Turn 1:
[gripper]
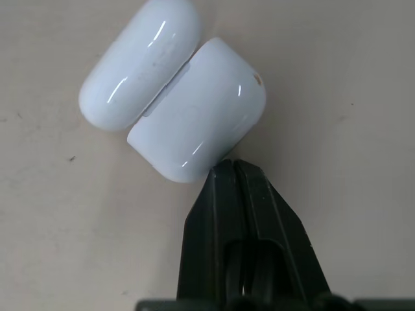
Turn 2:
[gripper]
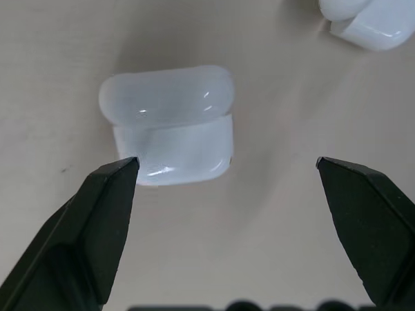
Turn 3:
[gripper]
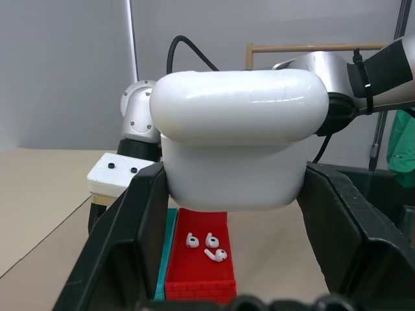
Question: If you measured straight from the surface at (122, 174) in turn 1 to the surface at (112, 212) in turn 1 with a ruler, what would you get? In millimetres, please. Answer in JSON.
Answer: {"answer_mm": 16}

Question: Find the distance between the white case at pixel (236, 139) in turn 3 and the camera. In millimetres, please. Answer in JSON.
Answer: {"answer_mm": 76}

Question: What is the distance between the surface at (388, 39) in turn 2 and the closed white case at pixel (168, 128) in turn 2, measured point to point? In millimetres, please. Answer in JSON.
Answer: {"answer_mm": 89}

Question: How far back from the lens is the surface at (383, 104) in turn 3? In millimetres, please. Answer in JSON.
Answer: {"answer_mm": 257}

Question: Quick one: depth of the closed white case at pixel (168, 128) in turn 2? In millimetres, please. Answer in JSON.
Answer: {"answer_mm": 100}

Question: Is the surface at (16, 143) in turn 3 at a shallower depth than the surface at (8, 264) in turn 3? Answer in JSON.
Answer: {"answer": false}

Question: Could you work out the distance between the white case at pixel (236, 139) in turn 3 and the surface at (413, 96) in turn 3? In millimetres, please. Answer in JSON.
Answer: {"answer_mm": 257}

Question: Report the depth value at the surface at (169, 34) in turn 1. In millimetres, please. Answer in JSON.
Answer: {"answer_mm": 73}

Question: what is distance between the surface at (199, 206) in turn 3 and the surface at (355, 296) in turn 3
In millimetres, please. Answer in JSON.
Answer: {"answer_mm": 54}

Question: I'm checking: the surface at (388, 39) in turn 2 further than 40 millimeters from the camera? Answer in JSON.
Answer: {"answer": true}

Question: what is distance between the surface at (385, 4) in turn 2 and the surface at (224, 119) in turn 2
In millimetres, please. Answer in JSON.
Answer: {"answer_mm": 70}

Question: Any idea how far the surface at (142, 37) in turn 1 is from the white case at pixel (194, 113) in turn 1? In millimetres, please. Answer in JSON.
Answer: {"answer_mm": 26}

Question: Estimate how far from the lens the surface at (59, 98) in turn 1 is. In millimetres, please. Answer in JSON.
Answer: {"answer_mm": 93}

